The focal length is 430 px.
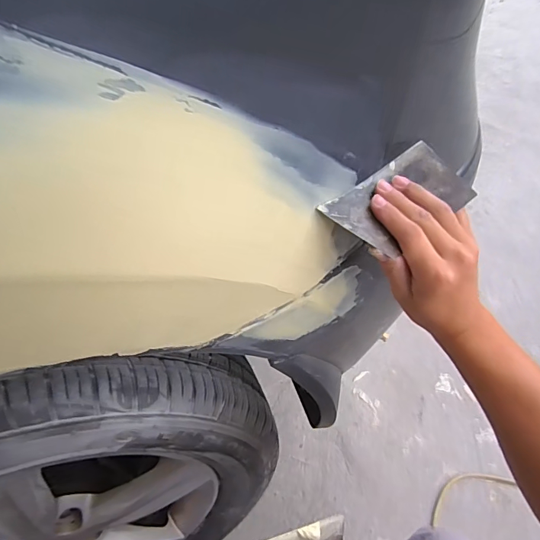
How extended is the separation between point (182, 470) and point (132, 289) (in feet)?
1.340

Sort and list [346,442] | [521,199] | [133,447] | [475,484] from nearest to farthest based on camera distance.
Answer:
[133,447], [475,484], [346,442], [521,199]

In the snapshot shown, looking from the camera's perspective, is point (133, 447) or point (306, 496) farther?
point (306, 496)

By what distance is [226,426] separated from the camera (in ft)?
1.740

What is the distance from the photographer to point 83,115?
237 mm

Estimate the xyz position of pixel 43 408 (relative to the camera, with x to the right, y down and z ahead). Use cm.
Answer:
(-20.6, 12.8, 40.1)

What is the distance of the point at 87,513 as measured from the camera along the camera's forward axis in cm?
57.1

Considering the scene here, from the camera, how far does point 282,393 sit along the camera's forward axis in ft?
3.452

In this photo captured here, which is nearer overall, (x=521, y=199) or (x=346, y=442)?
(x=346, y=442)

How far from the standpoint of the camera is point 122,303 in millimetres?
296

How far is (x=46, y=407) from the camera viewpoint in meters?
0.402

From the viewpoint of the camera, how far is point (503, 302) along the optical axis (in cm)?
119.4

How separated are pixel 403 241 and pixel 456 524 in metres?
0.759

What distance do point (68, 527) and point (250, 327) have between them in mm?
436

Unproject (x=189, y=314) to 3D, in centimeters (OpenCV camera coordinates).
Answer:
(-6.3, 3.5, 34.0)

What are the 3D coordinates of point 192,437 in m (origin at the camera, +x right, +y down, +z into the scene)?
(-0.092, 0.199, 0.503)

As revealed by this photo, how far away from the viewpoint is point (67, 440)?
41.8 cm

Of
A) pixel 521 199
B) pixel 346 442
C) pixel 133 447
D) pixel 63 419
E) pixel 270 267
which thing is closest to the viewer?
pixel 270 267

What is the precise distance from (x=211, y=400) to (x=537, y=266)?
1218 mm

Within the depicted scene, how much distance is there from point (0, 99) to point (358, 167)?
0.847 feet

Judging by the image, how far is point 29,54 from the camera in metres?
0.217

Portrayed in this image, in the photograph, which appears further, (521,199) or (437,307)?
(521,199)

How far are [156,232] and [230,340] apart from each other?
0.138 metres
